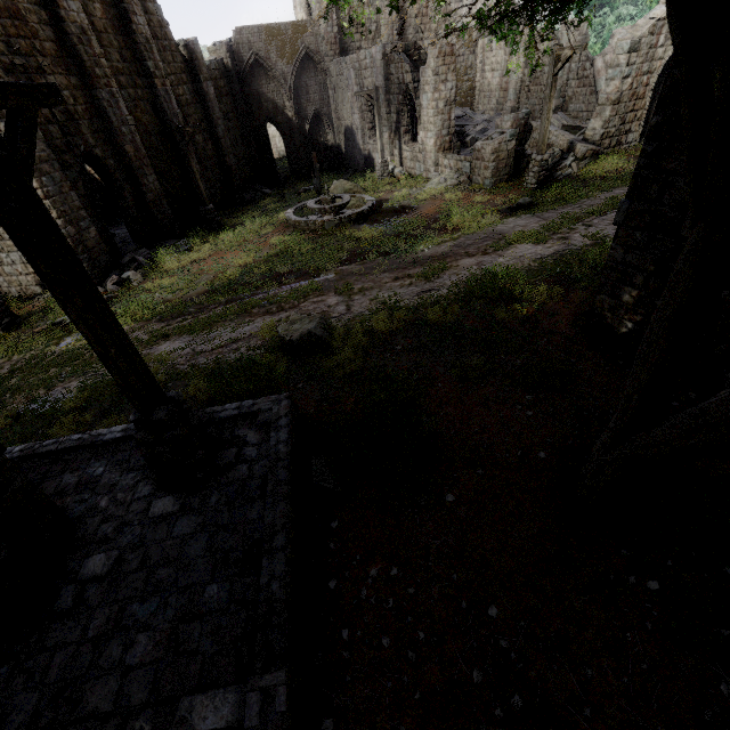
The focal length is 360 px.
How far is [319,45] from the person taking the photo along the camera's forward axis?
2759 cm

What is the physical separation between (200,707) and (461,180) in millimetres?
20139

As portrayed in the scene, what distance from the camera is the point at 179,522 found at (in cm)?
491

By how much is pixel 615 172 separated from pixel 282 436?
1861 centimetres

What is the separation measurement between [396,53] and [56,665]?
27.4 metres

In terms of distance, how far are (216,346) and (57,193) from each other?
9.80 m

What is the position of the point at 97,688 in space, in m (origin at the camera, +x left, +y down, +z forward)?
(2.64, 3.19, 3.60)

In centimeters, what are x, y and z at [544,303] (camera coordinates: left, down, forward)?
(-441, -150, 895)

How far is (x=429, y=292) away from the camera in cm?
1009

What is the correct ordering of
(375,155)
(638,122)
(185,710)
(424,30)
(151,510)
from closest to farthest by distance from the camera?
(185,710) < (151,510) < (638,122) < (375,155) < (424,30)

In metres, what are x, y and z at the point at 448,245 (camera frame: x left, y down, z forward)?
(-2.78, -3.95, 12.09)

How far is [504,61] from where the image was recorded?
100 feet

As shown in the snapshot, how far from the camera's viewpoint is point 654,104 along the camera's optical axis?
63.7 feet

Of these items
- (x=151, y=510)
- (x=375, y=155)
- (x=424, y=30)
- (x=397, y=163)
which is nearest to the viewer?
(x=151, y=510)

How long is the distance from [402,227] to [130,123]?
13.1m

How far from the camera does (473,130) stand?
88.1ft

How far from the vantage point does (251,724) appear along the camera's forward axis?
3160 mm

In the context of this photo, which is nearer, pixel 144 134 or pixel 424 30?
pixel 144 134

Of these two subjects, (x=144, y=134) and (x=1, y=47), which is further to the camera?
(x=144, y=134)

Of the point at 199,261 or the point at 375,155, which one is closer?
the point at 199,261

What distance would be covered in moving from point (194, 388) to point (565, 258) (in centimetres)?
1046

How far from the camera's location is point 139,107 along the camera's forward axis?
17422mm

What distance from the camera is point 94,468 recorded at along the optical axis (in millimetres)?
5867
